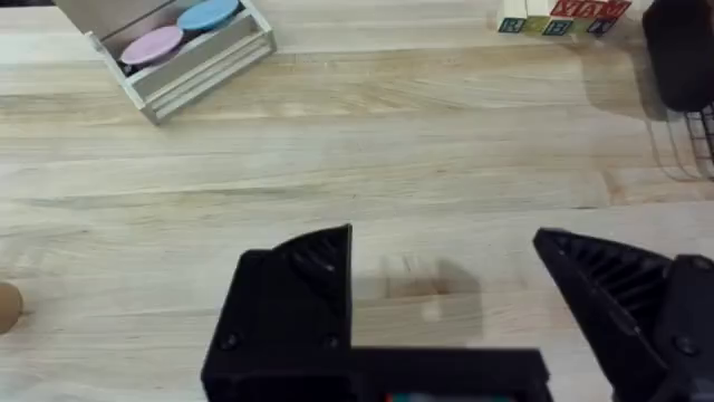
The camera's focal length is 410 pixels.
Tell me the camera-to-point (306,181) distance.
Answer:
496 millimetres.
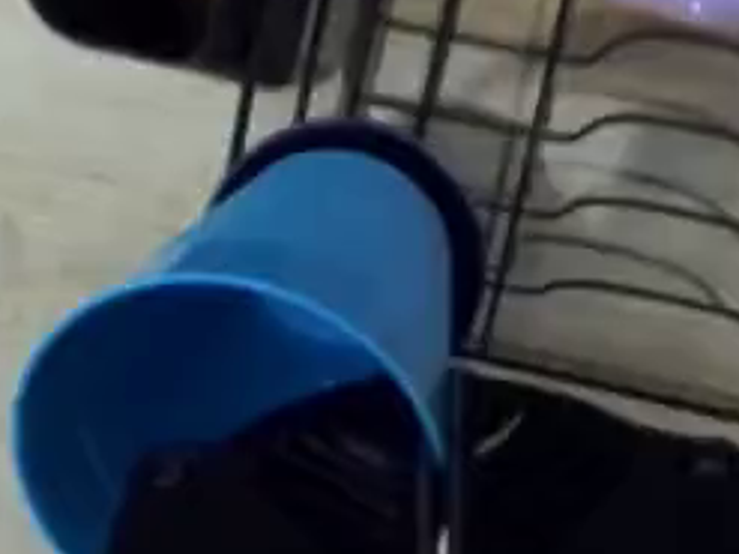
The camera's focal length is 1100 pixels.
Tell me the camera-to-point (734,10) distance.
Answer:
376 millimetres.
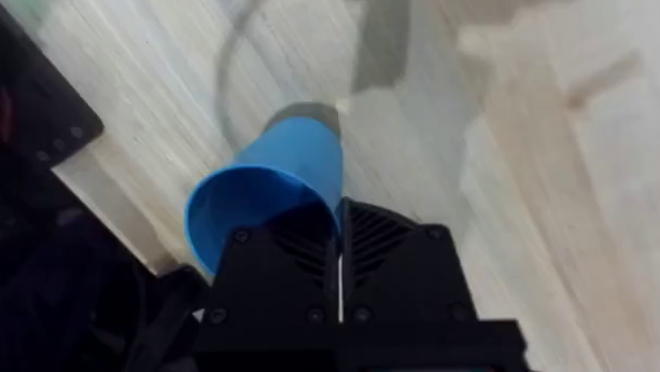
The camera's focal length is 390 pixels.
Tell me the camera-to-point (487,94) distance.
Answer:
252 millimetres.
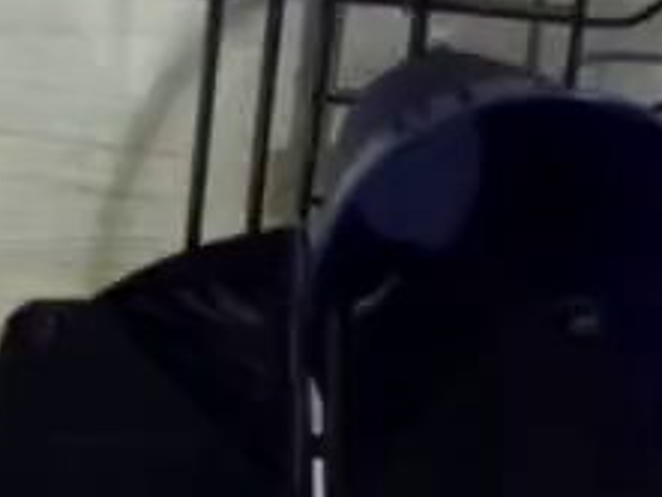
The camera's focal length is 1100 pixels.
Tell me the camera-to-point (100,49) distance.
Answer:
302 millimetres.
